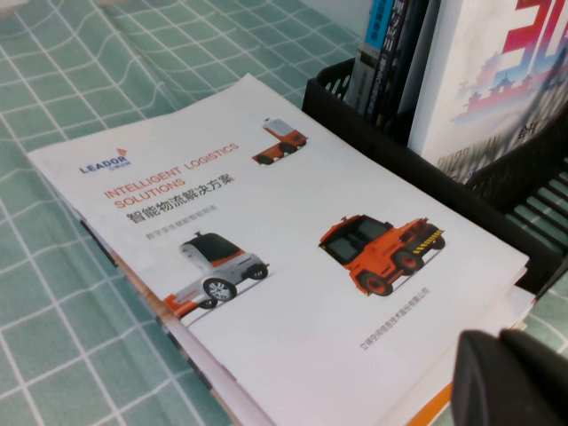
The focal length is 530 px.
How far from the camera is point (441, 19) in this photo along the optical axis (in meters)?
0.366

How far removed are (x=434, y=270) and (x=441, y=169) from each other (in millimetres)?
124

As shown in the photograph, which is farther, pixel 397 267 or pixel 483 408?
pixel 397 267

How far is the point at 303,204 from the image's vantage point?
0.410 meters

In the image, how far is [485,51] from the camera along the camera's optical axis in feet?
1.306

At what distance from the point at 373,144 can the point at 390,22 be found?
96 millimetres

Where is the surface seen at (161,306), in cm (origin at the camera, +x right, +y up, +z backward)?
(-7.1, -5.4, -32.9)

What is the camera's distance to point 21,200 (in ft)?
1.493

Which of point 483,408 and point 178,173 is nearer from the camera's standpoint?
point 483,408

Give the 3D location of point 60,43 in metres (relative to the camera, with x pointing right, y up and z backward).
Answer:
(-0.257, 0.210, -0.642)

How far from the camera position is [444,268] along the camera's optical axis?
369mm

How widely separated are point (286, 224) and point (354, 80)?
0.183 meters

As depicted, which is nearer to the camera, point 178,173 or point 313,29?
point 178,173

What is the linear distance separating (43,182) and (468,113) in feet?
1.195

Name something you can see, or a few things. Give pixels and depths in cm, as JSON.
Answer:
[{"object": "book holder", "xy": [374, 125], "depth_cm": 48.5}, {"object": "green gridded table", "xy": [52, 116], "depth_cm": 55.5}]

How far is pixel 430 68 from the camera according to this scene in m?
0.389

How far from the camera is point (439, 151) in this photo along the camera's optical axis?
0.442 m

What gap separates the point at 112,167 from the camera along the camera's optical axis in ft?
1.318
